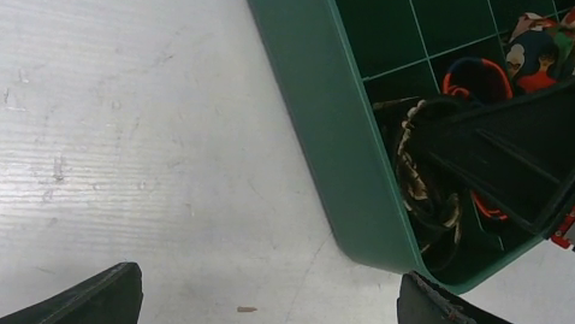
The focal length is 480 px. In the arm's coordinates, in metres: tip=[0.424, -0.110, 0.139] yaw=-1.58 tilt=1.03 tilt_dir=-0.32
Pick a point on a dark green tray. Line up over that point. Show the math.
Dark green tray: pixel (365, 12)
Where the gripper would land: (175, 267)
Gap right in the image ≈ 0.096 m
Gap up in the image ≈ 0.148 m
Image right, in the arm's axes = (cos(yaw), sin(yaw)) = (cos(-1.58), sin(-1.58)) = (-0.009, -1.000)
Image up, in the arm's axes = (-sin(yaw), cos(yaw)) = (1.000, -0.009)
Move = gap right · image right + gap up · image up = 0.096 · (-0.009, -1.000) + 0.148 · (1.000, -0.009) = (0.147, -0.097) m
Target = tip + move = (0.424, -0.110) + (0.147, -0.097) = (0.571, -0.207) m
Distance to move = √(0.147² + (-0.097)²) = 0.176 m
Lined up already (within 0.02 m)? 0.176 ≥ 0.02, so no
